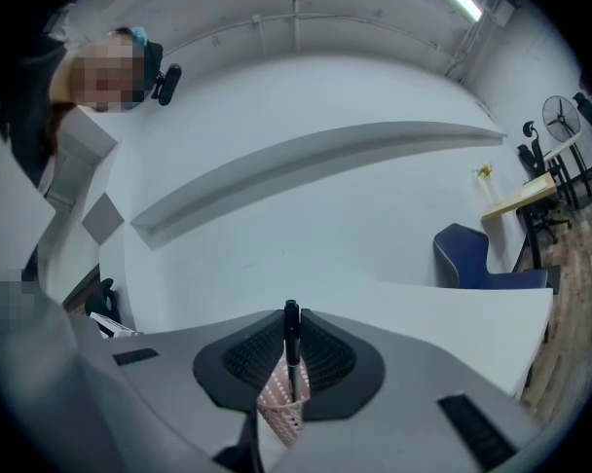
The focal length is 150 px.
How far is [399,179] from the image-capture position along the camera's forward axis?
74.4cm

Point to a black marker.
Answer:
(292, 347)

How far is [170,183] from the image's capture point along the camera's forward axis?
23.72 inches

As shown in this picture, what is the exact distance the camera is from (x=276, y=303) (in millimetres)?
613

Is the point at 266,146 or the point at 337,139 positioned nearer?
the point at 266,146

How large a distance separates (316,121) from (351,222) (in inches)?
21.86

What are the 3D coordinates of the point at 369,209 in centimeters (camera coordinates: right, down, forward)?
(37.7, -13.8, 70.3)

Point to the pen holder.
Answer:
(284, 408)

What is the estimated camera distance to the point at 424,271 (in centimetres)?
60.7

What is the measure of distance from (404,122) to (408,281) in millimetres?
959

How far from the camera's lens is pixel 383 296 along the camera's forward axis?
42.8 centimetres

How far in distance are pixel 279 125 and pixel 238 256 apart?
2.288 feet

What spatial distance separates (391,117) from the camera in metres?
0.66

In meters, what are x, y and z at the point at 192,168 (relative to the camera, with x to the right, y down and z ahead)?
(-0.520, -0.341, 0.612)

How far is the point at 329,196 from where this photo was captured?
2.394 feet

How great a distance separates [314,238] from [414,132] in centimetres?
112.1

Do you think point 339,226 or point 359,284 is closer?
point 359,284

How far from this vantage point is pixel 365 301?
0.46 m
